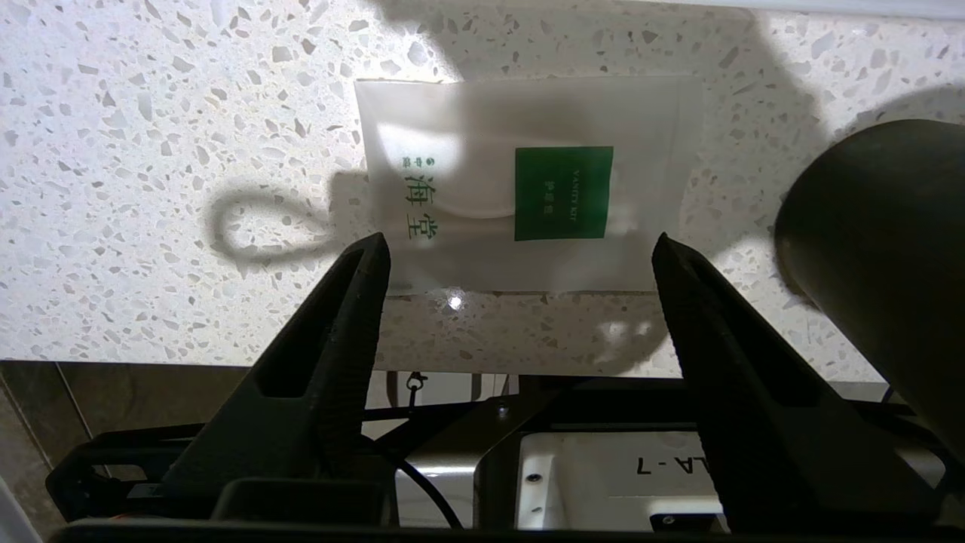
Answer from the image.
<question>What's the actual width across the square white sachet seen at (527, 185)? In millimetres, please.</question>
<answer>Just about 67mm.</answer>
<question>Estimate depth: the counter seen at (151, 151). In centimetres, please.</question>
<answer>Roughly 14.7cm.</answer>
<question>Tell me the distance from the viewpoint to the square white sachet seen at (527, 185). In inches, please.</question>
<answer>Approximately 5.9in.</answer>
